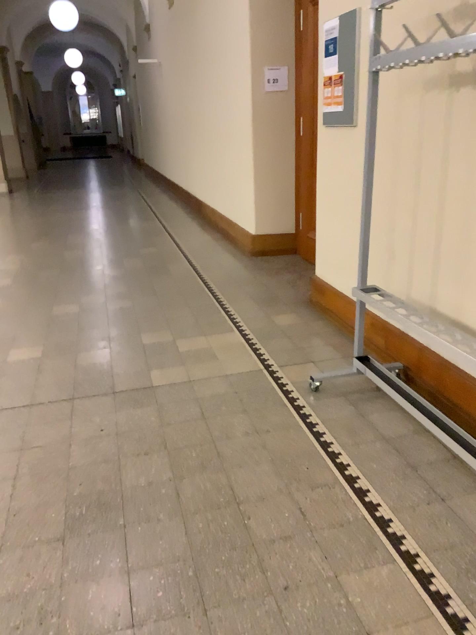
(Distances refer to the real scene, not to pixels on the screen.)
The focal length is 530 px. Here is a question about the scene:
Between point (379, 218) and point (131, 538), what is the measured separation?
196 cm

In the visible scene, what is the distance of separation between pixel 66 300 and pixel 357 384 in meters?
2.43

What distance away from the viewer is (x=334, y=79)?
3182mm

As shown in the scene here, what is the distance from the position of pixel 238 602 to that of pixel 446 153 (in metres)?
1.90

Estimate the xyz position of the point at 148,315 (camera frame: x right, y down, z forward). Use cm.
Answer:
(-62, 3, 374)

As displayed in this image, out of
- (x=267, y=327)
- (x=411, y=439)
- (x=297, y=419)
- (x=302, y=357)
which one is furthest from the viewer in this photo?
(x=267, y=327)

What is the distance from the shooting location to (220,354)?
3.09 metres

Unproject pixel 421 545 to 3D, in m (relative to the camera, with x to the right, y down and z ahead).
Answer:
(0.59, 0.75, 1.68)

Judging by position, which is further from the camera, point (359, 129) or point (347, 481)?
point (359, 129)

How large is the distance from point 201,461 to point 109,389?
81cm

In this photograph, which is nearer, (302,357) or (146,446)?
(146,446)

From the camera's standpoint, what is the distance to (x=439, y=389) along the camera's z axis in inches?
97.6

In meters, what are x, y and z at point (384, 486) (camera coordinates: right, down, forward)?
(0.54, 0.65, 1.95)

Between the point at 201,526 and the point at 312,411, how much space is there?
0.86 meters

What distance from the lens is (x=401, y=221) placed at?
2.67 metres

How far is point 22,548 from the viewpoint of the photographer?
5.65 ft

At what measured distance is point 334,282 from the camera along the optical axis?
12.0 feet

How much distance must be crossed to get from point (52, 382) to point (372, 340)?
1.73m

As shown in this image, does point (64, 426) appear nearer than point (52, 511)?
No

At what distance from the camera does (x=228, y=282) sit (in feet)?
14.4

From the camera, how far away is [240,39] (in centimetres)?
478

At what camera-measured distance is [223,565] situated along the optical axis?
5.35 ft

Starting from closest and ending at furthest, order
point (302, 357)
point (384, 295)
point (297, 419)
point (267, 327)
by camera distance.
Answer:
point (297, 419), point (384, 295), point (302, 357), point (267, 327)
